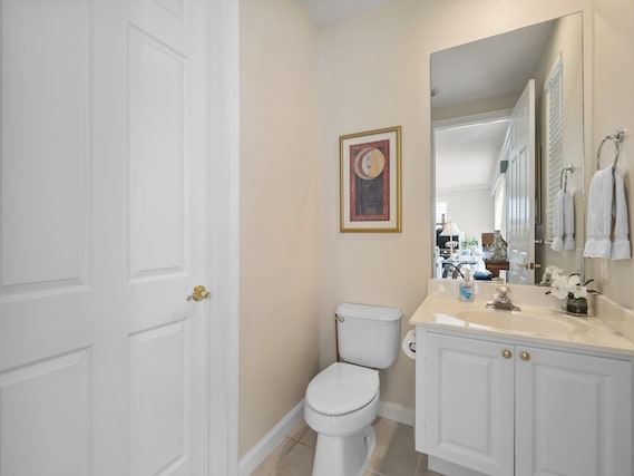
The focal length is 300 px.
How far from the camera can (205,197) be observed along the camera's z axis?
1362 mm

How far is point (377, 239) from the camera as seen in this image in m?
1.93

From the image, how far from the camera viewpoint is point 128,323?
109cm

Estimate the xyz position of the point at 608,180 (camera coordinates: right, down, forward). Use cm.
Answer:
(111, -22, 111)

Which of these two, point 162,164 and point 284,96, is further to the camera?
point 284,96

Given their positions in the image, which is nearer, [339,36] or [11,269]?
[11,269]

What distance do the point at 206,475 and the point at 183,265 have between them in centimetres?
95

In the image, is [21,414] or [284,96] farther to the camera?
[284,96]

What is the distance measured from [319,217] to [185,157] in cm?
103

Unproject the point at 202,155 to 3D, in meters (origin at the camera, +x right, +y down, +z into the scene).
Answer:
(-0.51, -0.36, 1.35)

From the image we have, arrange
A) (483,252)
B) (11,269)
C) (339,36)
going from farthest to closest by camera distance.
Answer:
(339,36), (483,252), (11,269)

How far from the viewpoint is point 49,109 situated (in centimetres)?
89

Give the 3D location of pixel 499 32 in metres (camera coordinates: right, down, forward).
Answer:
(0.98, -1.10, 1.59)

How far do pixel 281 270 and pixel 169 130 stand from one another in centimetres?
89

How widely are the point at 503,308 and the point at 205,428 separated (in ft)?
4.98

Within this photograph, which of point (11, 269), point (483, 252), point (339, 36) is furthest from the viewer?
point (339, 36)

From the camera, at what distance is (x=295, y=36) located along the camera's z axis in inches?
73.0

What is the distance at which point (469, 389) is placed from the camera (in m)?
1.24

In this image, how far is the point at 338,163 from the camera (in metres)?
2.07

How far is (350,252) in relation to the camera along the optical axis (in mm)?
2021

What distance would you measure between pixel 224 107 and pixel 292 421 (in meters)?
1.77

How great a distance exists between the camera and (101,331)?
101 cm

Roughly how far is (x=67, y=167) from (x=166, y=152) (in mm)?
346
